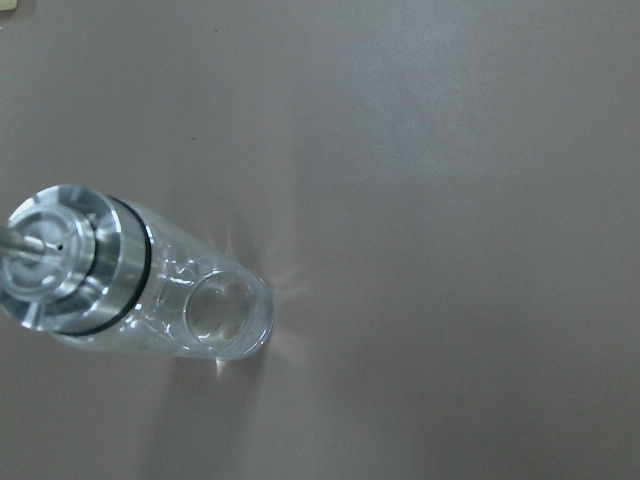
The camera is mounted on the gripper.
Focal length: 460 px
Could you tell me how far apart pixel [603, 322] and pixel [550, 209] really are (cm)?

7.5cm

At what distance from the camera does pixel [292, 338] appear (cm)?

30.3cm

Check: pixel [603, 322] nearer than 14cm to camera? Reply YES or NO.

NO

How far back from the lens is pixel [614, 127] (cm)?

30.3cm

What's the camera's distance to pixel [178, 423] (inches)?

11.9in

